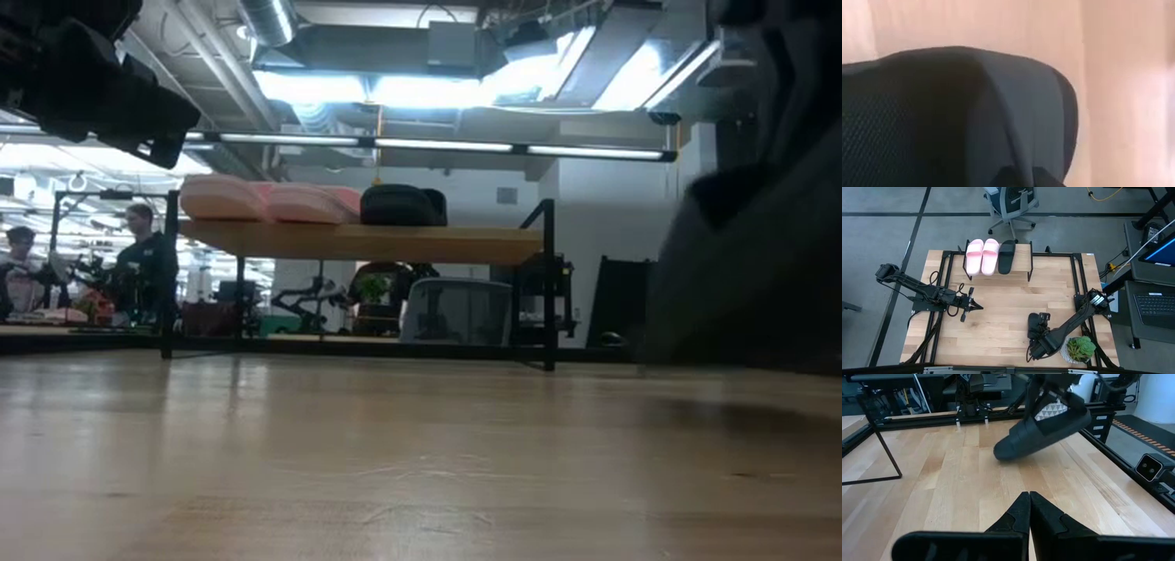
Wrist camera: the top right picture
is the spot at pixel column 938, row 127 closer than 200 millimetres to the camera
1) No 2) Yes

2)

Which one is deeper in the image, the spot at pixel column 992, row 114 or the spot at pixel column 1108, row 182?
1) the spot at pixel column 1108, row 182 2) the spot at pixel column 992, row 114

1)

How far away does the spot at pixel column 906, row 175 sit from the point where this was shot?
1) 57 millimetres 2) 84 millimetres 3) 122 millimetres 4) 39 millimetres

3)

The spot at pixel column 880, row 180 is it farther from camera than the spot at pixel column 1093, row 0?
1) Yes 2) No

2)

what is distance of the spot at pixel column 1089, row 14 to the camera
1) 248 millimetres 2) 170 millimetres

1)

